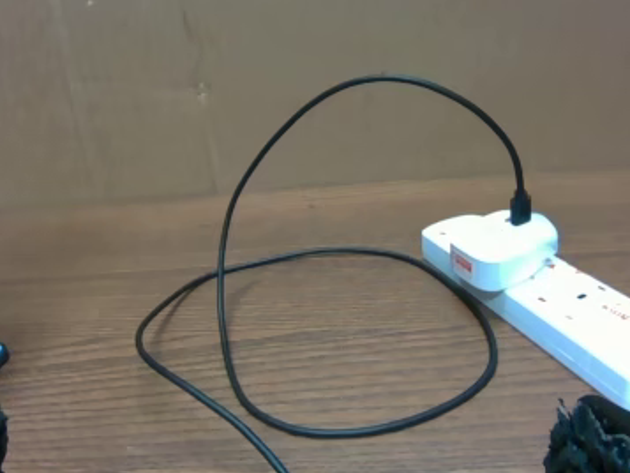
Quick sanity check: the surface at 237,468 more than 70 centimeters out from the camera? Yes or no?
no
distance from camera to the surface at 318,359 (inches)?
About 15.1 inches.
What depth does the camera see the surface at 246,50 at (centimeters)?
57.4 centimeters, roughly.
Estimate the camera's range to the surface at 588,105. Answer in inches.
Approximately 22.6 inches.
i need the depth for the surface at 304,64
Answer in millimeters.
The depth is 577 millimeters.
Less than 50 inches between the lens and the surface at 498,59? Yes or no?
yes
